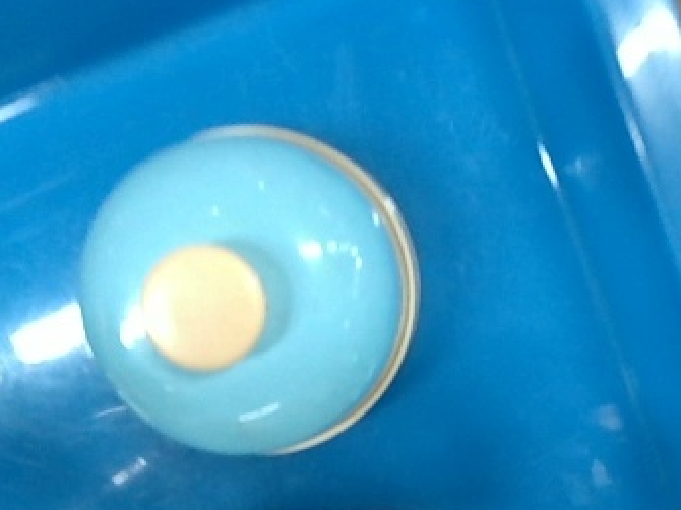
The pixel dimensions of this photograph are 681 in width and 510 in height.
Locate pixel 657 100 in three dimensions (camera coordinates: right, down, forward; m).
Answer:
(0.051, -0.025, 0.126)

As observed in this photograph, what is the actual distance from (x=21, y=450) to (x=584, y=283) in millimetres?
127

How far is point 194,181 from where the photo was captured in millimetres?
134

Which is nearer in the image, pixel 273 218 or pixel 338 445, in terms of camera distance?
pixel 273 218

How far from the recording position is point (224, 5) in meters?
0.167

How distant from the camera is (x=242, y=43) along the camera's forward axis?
0.551 feet

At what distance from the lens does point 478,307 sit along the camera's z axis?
0.161 metres

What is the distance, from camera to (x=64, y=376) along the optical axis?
17.6cm

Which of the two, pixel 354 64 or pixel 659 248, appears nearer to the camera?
pixel 659 248

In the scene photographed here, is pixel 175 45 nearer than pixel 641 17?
No

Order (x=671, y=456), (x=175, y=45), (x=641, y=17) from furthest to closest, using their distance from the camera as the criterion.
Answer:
(x=175, y=45) → (x=671, y=456) → (x=641, y=17)

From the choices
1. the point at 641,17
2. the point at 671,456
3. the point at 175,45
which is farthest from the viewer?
the point at 175,45

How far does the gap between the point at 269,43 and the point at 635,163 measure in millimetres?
78

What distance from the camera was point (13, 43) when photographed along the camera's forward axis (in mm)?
162

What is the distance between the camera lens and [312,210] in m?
0.133

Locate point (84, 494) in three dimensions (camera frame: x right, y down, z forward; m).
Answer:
(-0.056, 0.053, 0.176)

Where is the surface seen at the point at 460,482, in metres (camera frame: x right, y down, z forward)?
(0.026, 0.049, 0.163)

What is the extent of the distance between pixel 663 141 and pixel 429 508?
0.293 ft

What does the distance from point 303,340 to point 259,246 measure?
17mm

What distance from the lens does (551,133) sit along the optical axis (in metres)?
0.156

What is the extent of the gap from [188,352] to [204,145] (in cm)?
3.6

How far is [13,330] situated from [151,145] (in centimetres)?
5.0

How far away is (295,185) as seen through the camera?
13.4cm
